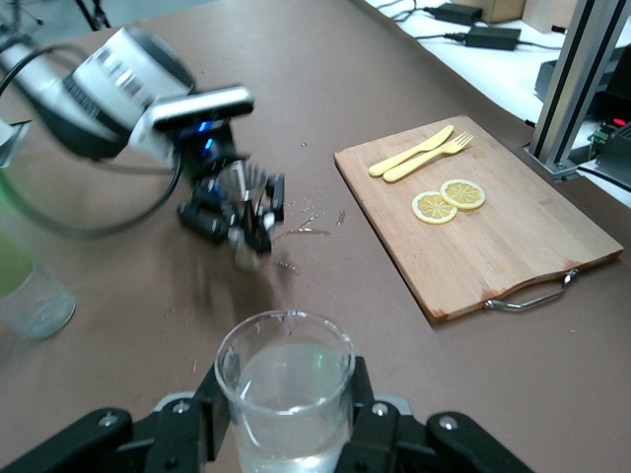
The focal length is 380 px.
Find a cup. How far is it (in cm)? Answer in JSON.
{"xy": [286, 362], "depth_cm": 15.6}
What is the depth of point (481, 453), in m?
0.095
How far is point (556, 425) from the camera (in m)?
0.337
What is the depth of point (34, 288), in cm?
44.3
